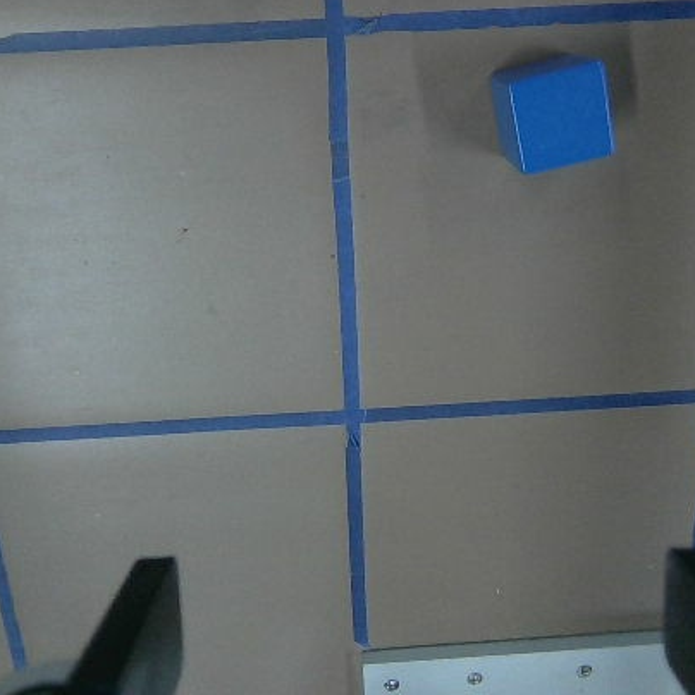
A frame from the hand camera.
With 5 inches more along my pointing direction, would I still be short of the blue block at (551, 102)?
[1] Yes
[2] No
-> 1
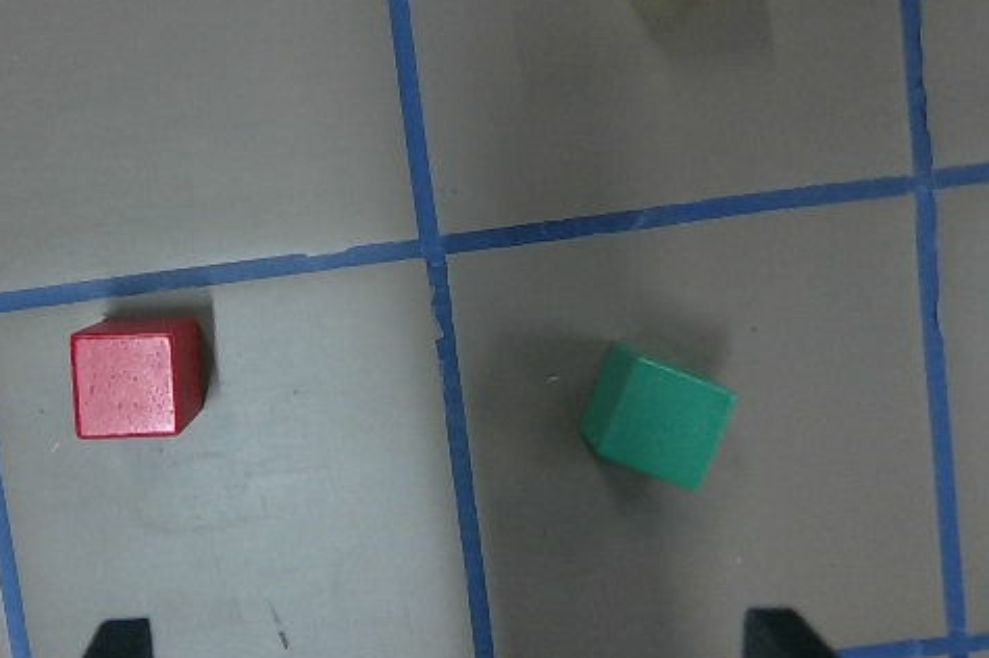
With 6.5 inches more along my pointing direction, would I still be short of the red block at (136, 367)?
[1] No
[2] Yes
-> 2
